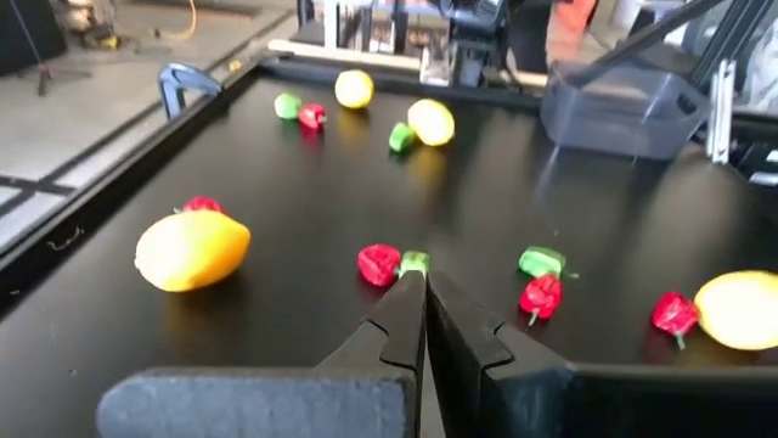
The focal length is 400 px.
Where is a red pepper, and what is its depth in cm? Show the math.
Location: (676, 314)
Edge pixels: (666, 331), (685, 297)
Apparent size = √((685 - 666)² + (331 - 297)²) = 39 px
True size ≈ 3.1 cm
Depth = focal length · true size / apparent size = 400 · 3.1 / 39 = 31.8 cm
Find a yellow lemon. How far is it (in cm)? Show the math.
Location: (192, 245)
Edge pixels: (192, 211), (192, 288)
Apparent size = 288 - 211 = 77 px
True size ≈ 5.8 cm
Depth = focal length · true size / apparent size = 400 · 5.8 / 77 = 30.1 cm
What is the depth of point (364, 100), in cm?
58.5
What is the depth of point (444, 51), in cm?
75.9
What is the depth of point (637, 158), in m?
0.548
